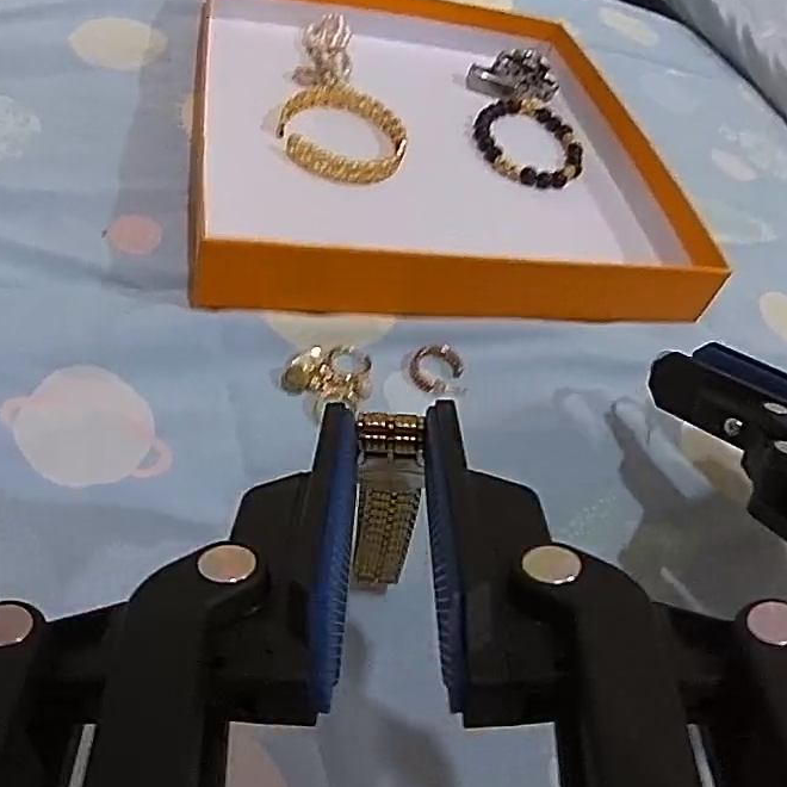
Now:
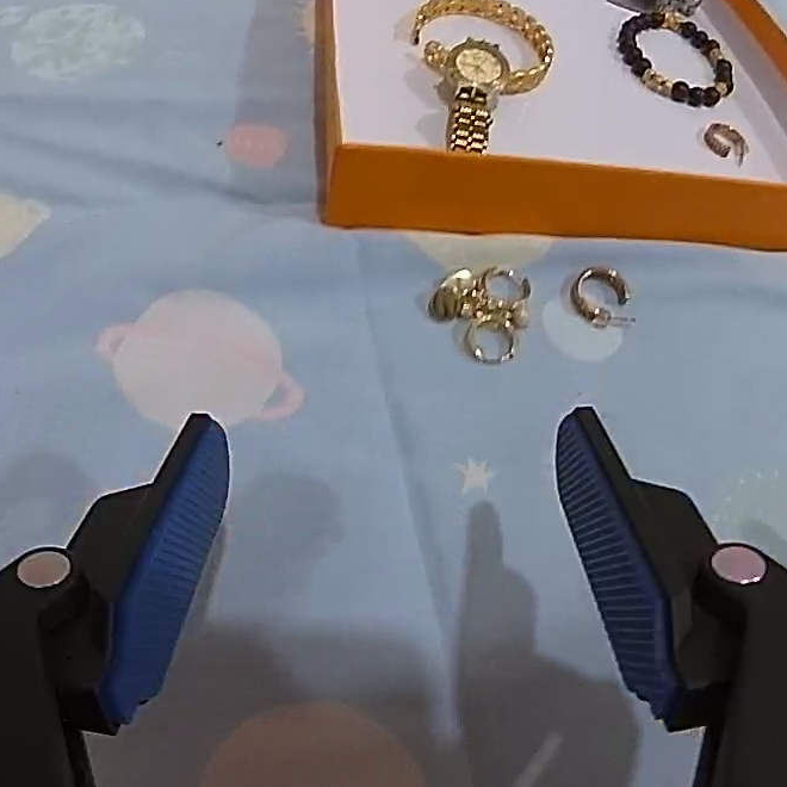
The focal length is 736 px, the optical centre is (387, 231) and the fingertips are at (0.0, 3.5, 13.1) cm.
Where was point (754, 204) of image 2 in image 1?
[587, 282]
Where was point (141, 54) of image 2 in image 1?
[36, 146]
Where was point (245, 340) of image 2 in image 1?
[123, 410]
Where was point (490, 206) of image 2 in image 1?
[340, 290]
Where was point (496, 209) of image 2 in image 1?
[345, 292]
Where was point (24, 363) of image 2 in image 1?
out of view
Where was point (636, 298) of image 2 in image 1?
[469, 371]
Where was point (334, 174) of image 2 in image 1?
[200, 262]
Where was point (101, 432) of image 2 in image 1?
[5, 488]
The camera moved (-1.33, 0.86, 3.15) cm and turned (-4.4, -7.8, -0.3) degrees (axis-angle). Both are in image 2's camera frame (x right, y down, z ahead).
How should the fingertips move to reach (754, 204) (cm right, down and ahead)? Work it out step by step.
Same point in image 1: (587, 282)
Lens distortion: too large to triangulate
Depth by eye ≈ 21.6 cm
Right of the camera ≈ 11.8 cm
Down from the camera ≈ -0.9 cm
From the fingertips = (right, down, depth) - fingertips = (11.8, -0.9, 21.6) - (0.0, 3.5, 13.1) = (11.8, -4.4, 8.5) cm
If I closed now, would that point be between the fingertips? no
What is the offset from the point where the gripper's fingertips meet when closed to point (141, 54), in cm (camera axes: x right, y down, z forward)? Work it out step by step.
Same point in image 1: (36, 146)
Lens distortion: too large to triangulate
Depth by eye ≈ 25.2 cm
Right of the camera ≈ -9.0 cm
Down from the camera ≈ -6.5 cm
From the fingertips = (right, down, depth) - fingertips = (-9.0, -6.5, 25.2) - (0.0, 3.5, 13.1) = (-9.0, -10.0, 12.1) cm
If I closed now, would that point be between the fingertips? no
